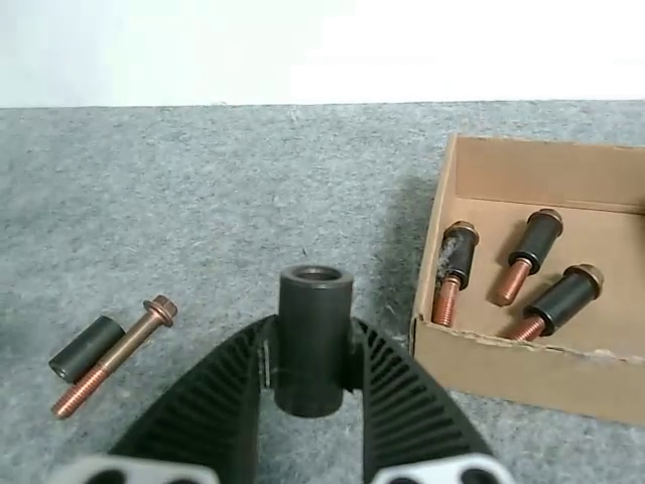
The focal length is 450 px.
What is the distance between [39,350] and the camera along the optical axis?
0.250 metres

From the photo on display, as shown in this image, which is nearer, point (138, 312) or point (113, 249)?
point (138, 312)

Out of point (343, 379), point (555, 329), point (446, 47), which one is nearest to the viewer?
point (343, 379)

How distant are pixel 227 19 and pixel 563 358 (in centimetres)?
38.3

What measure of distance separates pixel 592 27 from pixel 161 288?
390mm

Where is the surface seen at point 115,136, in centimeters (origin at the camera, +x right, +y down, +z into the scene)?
(-20.6, -10.0, 43.0)

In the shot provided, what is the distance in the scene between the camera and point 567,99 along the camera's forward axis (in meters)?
0.414

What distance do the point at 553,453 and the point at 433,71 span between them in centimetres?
33.1

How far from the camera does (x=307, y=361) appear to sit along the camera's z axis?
0.377ft

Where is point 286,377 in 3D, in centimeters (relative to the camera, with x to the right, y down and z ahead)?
(-1.2, 3.4, 11.6)

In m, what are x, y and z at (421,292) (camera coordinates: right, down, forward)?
(0.037, 0.021, 0.193)

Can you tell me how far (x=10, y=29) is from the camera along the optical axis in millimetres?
439

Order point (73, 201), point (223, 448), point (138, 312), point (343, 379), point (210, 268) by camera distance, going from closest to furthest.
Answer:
1. point (223, 448)
2. point (343, 379)
3. point (138, 312)
4. point (210, 268)
5. point (73, 201)

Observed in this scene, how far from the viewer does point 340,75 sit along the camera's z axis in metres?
0.427

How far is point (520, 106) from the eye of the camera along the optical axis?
413 mm

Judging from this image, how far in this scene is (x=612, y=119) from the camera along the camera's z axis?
385mm

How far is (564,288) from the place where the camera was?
231 millimetres

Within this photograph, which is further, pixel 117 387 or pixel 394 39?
pixel 394 39

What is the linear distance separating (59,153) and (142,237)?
6.72 inches

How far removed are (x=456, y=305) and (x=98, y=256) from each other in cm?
23.2

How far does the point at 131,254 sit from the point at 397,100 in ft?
0.907

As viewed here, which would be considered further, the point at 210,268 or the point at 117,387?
the point at 210,268

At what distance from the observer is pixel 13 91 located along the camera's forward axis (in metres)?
0.485
